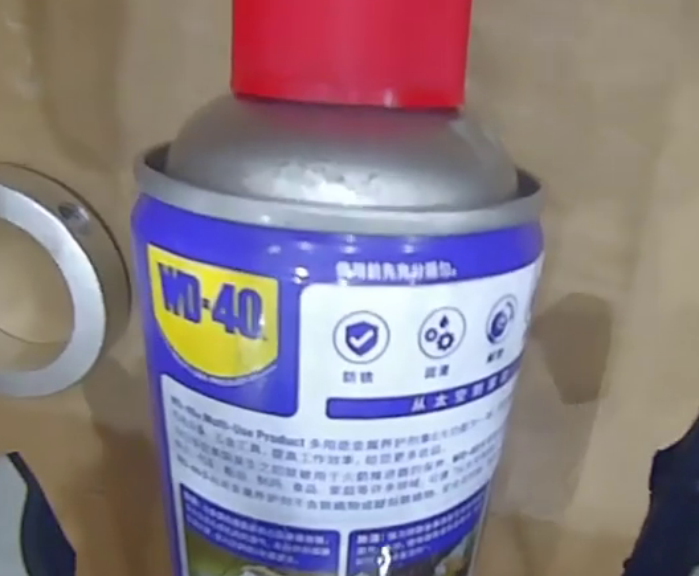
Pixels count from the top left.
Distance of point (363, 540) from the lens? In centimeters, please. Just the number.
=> 7.7
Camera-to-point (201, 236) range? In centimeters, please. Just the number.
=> 6.9
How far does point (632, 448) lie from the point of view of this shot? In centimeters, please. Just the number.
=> 15.4
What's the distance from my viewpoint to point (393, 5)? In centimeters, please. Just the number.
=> 7.1
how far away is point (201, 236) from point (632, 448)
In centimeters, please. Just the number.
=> 13.0
